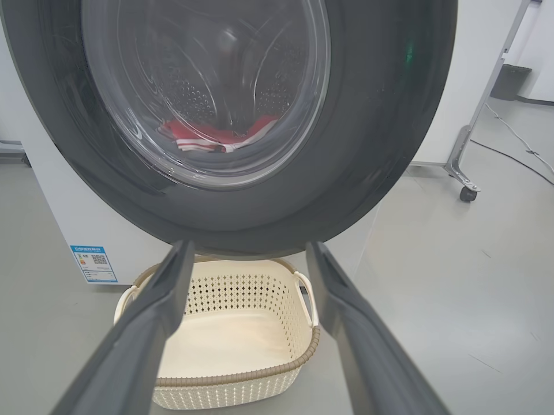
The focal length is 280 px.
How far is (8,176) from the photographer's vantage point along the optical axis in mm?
942

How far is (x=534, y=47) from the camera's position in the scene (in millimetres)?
2690

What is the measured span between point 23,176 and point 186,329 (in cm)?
93.4

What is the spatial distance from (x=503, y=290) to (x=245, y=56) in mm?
805

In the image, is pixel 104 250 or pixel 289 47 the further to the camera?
pixel 104 250

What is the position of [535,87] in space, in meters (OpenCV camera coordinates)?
(2.410, -1.126, 2.756)

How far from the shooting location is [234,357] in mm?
494

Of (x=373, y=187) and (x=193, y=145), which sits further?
(x=193, y=145)

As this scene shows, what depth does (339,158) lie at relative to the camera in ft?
0.947

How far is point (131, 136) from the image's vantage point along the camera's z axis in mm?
400

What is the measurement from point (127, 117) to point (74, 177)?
5.52 inches

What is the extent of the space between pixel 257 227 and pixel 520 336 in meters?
0.654

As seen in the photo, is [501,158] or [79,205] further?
[501,158]

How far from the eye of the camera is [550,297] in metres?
0.714

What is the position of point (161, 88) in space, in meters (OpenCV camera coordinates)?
(-0.179, -0.185, 0.434)

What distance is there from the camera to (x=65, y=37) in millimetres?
331

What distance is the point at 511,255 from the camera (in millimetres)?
849

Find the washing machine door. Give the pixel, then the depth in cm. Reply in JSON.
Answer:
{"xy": [393, 143], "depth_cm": 25.6}
